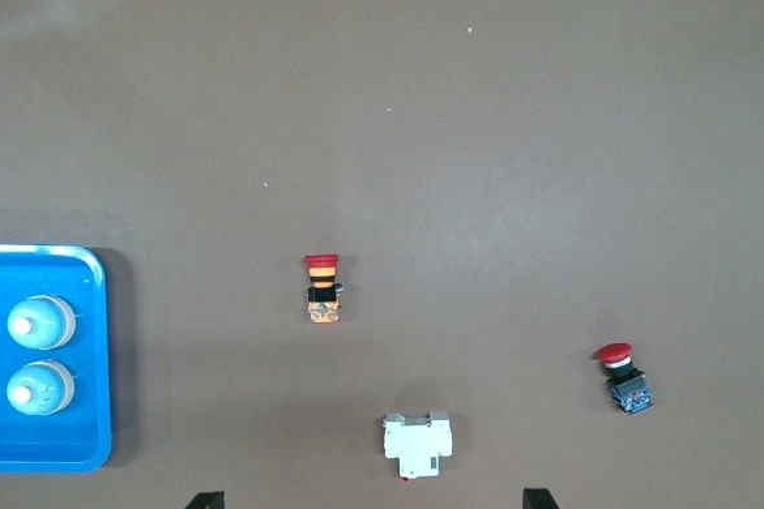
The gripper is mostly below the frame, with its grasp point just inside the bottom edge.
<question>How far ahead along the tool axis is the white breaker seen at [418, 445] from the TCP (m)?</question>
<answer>About 0.402 meters</answer>
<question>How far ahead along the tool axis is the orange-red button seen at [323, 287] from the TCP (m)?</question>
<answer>About 0.416 meters</answer>
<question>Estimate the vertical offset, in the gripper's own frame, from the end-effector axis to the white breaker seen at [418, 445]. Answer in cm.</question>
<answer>13.7 centimeters down</answer>
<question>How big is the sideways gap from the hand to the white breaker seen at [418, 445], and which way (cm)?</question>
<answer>2.7 centimeters to the right</answer>
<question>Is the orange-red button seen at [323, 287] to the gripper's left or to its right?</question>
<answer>Left</answer>
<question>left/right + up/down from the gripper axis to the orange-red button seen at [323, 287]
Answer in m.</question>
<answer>0.080 meters to the left / 0.043 meters up</answer>
